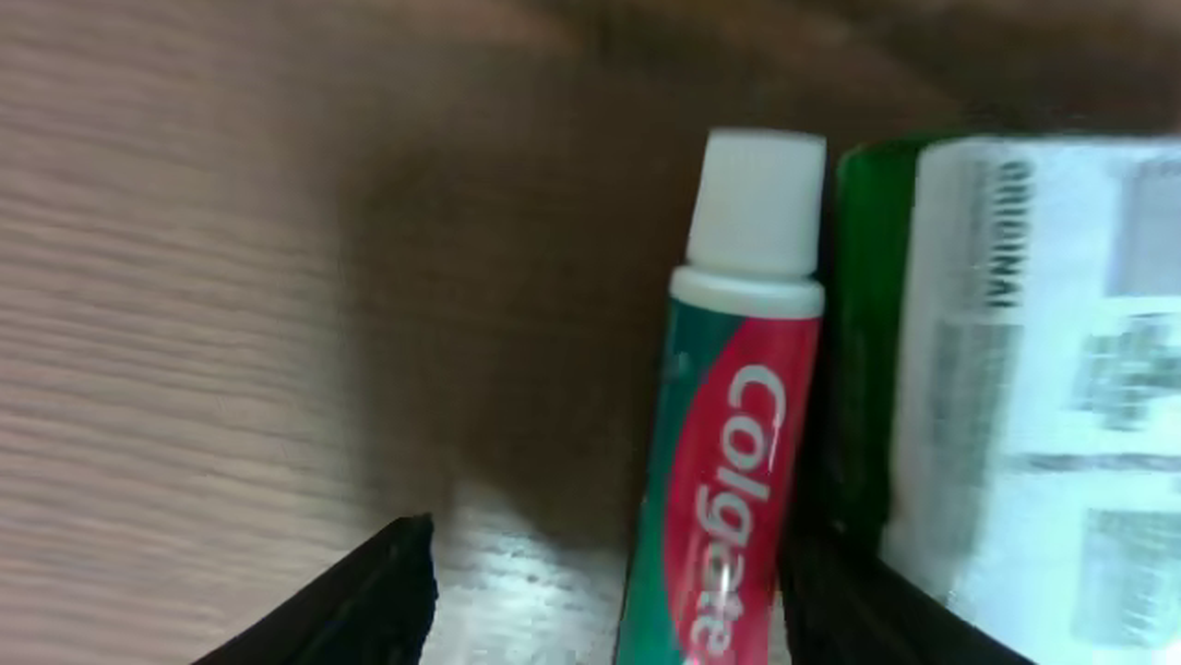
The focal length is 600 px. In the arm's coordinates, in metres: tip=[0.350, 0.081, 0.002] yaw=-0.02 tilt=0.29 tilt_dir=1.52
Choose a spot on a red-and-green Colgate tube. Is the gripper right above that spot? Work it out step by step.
Red-and-green Colgate tube: pixel (731, 462)
Spot straight below the gripper: (589, 510)
Error right in the picture ≈ 0.020 m
Error up in the picture ≈ 0.018 m
Picture right, in the arm's axes = (cos(yaw), sin(yaw)) = (cos(-0.02), sin(-0.02)) = (1.000, -0.020)
Picture up, in the arm's axes = (-sin(yaw), cos(yaw)) = (0.020, 1.000)
Move = error right × picture right + error up × picture up = 0.020 × (1.000, -0.020) + 0.018 × (0.020, 1.000) = (0.020, 0.018) m
Target = tip + move = (0.350, 0.081) + (0.020, 0.018) = (0.370, 0.099) m
Length of the move = √(0.020² + 0.018²) = 0.027 m
Lined up (within 0.02 m)? 0.027 ≥ 0.02, so no
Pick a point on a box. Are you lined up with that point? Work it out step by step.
Box: pixel (1036, 370)
Spot straight below the gripper: (589, 510)
Error right in the picture ≈ 0.055 m
Error up in the picture ≈ 0.033 m
Picture right, in the arm's axes = (cos(yaw), sin(yaw)) = (cos(-0.02), sin(-0.02)) = (1.000, -0.020)
Picture up, in the arm's axes = (-sin(yaw), cos(yaw)) = (0.020, 1.000)
Move = error right × picture right + error up × picture up = 0.055 × (1.000, -0.020) + 0.033 × (0.020, 1.000) = (0.056, 0.032) m
Target = tip + move = (0.350, 0.081) + (0.056, 0.032) = (0.406, 0.113) m
Length of the move = √(0.056² + 0.032²) = 0.064 m
Lined up (within 0.02 m)? 0.064 ≥ 0.02, so no
